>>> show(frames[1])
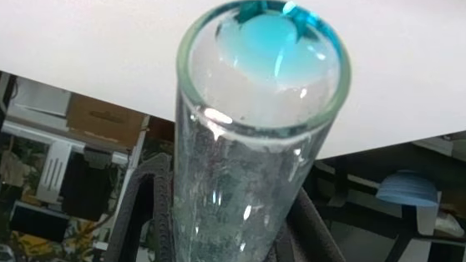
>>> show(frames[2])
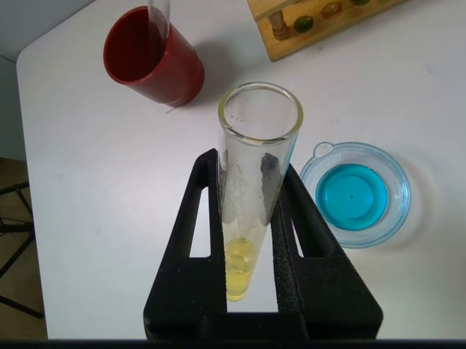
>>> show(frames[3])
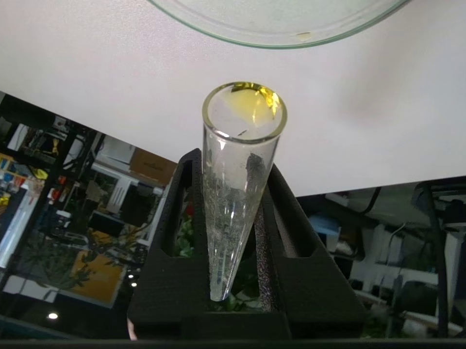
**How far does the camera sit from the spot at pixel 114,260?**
10.1 ft

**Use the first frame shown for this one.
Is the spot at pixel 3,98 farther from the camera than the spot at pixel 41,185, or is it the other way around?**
the spot at pixel 41,185

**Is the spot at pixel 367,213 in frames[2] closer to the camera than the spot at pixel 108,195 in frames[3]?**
yes

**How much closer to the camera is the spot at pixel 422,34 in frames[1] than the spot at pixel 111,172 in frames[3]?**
7.9 ft

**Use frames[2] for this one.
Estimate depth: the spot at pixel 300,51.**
1.1 ft

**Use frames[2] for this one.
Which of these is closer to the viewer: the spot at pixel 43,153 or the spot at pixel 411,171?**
the spot at pixel 411,171

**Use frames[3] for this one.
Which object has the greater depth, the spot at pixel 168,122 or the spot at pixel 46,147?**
the spot at pixel 46,147

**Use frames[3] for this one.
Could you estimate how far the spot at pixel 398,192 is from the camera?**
7.2 ft

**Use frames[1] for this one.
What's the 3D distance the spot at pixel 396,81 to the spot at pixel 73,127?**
7.5 ft

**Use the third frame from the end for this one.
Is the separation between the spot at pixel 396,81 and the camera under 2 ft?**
yes

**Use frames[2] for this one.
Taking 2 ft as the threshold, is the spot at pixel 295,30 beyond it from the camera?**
no

